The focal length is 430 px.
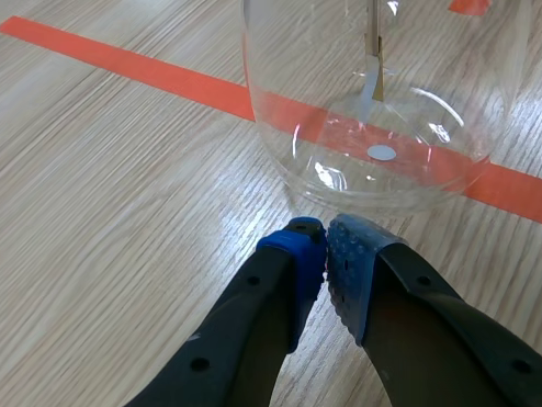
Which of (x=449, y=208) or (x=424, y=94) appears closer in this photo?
(x=449, y=208)

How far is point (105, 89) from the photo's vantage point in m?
0.265

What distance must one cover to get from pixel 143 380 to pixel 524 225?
14.7 cm

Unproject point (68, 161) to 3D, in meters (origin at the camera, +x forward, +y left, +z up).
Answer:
(0.232, 0.106, 0.022)

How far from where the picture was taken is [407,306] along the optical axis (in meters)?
0.086

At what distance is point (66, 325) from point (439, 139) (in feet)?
0.560

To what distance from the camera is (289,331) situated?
0.345 feet

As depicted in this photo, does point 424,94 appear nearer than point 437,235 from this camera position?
No

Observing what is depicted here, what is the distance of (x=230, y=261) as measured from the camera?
171 mm

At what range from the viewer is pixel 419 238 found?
15.8 cm

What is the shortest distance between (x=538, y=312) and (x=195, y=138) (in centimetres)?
16.5

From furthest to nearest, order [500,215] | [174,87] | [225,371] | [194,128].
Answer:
[174,87], [194,128], [500,215], [225,371]

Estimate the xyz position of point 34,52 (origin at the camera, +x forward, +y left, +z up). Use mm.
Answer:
(313, 166, 107)

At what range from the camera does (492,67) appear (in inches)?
7.95

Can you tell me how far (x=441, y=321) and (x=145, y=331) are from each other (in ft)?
0.390

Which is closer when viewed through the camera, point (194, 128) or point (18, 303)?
point (18, 303)

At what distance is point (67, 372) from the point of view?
160 millimetres

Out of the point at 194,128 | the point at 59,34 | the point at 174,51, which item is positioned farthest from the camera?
the point at 59,34

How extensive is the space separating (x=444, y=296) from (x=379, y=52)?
0.103 meters

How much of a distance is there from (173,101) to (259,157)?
72 mm

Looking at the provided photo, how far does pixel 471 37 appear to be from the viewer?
21.8cm

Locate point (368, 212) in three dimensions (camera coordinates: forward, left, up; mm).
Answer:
(169, -38, -4)

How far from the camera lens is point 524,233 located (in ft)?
0.489
